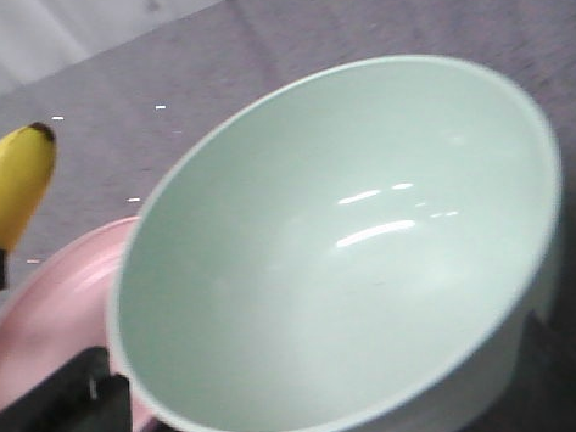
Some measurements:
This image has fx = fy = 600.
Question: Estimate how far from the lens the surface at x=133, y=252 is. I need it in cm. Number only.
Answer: 29.0

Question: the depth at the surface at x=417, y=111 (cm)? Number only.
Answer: 30.3

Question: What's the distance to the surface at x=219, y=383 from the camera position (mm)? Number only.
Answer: 271

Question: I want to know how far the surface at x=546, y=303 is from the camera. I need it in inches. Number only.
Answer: 7.7

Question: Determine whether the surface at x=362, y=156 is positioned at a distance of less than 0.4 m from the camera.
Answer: Yes.

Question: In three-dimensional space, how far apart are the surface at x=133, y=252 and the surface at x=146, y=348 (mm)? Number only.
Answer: 52

